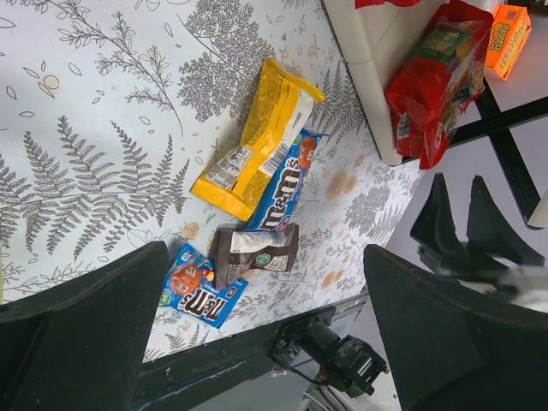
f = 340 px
<question>Looking at this photo, which direction (right or left) should the gripper shift to line up with the yellow bag at [236, 180]?</question>
<answer>left</answer>
<question>To widen the gripper's gap from the red candy bag at [440, 80], is a move to the left or to the right needed?</question>
<answer>left</answer>
